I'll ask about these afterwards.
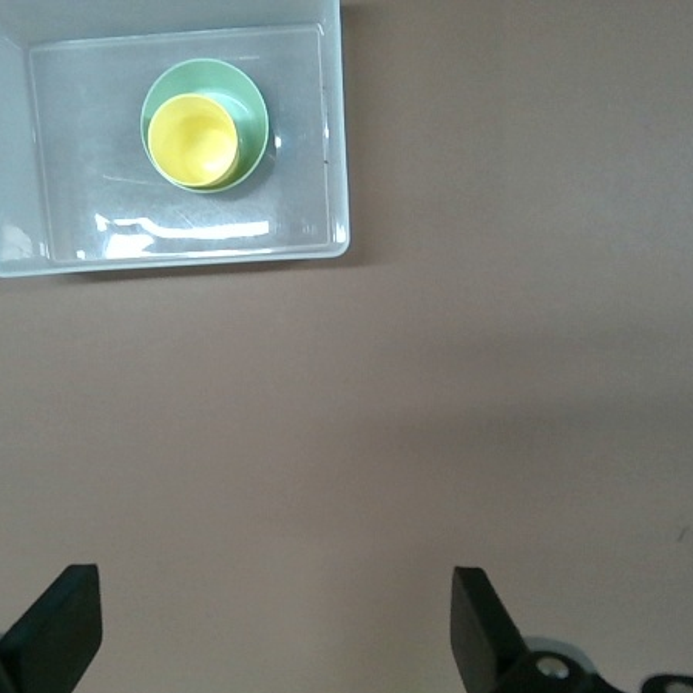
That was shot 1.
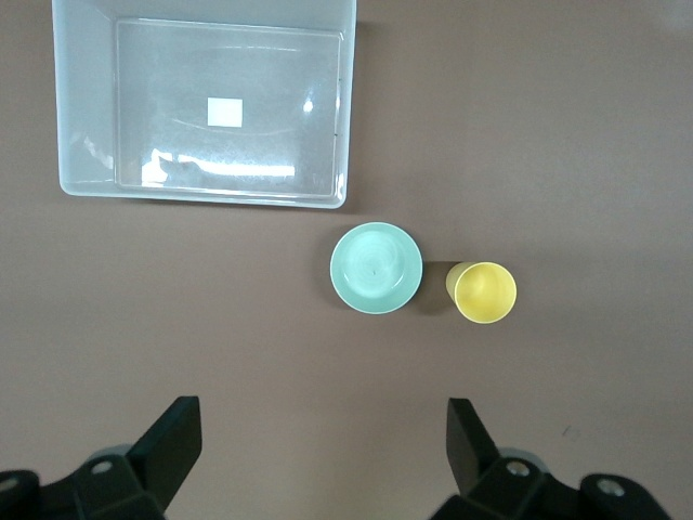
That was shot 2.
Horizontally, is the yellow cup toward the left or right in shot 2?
right

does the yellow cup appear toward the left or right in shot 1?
left

